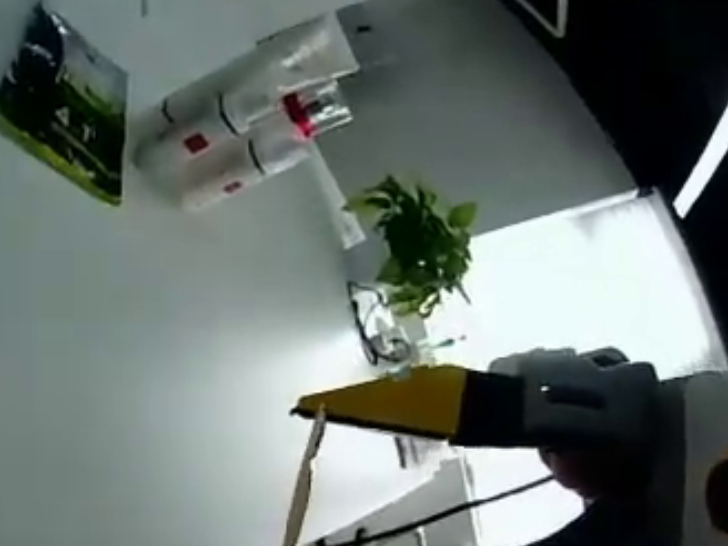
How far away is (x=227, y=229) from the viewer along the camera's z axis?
0.483 meters

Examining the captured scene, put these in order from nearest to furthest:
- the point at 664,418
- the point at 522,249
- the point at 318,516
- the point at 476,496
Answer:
1. the point at 664,418
2. the point at 318,516
3. the point at 476,496
4. the point at 522,249

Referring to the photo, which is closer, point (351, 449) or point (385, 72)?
point (351, 449)

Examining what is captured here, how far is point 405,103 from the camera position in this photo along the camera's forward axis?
306.1cm

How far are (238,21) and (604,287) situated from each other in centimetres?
238.5

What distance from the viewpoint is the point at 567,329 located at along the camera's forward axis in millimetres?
2501

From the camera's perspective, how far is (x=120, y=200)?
0.290m

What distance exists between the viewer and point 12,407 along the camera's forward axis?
150 mm

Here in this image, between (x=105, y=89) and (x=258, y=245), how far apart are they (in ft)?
0.949

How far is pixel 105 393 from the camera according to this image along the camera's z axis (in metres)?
0.215

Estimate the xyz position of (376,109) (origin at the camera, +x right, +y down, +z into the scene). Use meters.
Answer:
(0.116, -1.112, 3.076)

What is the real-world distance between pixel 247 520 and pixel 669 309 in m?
2.890

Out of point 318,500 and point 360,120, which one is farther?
point 360,120

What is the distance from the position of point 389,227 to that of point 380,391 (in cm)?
112.0

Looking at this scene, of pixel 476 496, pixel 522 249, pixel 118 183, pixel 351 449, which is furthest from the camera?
pixel 522 249

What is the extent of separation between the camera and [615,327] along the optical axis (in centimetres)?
245.5

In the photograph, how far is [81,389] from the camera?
0.197 m

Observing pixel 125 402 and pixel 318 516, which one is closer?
pixel 125 402

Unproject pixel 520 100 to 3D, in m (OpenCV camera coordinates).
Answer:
(1.104, -1.196, 2.966)

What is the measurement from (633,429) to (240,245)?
44.3 cm

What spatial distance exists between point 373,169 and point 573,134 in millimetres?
1388

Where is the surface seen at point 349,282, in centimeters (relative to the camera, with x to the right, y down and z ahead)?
(-3.6, 2.5, 117.3)

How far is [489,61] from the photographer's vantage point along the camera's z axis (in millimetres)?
3095
